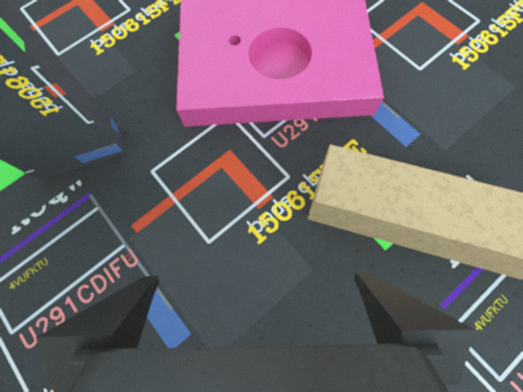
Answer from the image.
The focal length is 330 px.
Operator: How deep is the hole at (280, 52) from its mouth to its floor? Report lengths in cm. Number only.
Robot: 1.5
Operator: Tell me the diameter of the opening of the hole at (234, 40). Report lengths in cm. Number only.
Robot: 1.0
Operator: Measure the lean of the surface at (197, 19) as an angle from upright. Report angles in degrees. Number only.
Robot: 90
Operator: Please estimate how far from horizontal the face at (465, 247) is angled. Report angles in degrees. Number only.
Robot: 90
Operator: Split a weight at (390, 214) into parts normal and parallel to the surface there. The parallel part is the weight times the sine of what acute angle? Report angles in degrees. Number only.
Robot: 0
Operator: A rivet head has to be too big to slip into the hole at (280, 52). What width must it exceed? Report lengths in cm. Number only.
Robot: 4.9
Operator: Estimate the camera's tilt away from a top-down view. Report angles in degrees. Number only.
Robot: 18
